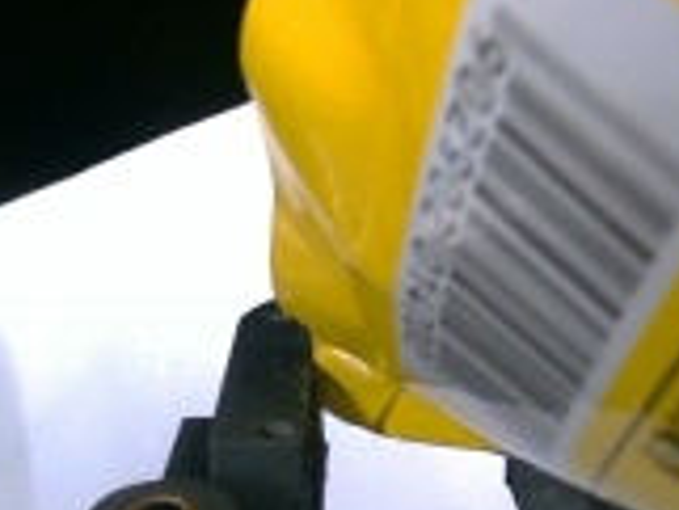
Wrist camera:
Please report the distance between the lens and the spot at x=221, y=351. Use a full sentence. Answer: Seen from the camera, the spot at x=221, y=351 lies at a depth of 0.290 m.
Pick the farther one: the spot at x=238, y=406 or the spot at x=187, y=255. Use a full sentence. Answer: Of the spot at x=238, y=406 and the spot at x=187, y=255, the more remote from the camera is the spot at x=187, y=255.
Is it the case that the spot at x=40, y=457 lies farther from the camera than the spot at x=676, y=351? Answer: yes
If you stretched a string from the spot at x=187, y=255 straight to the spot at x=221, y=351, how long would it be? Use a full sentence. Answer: In the real scene, the spot at x=187, y=255 and the spot at x=221, y=351 are separated by 0.048 m, point to point.
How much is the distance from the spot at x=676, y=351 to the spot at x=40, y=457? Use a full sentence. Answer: The distance separating the spot at x=676, y=351 and the spot at x=40, y=457 is roughly 0.254 m.
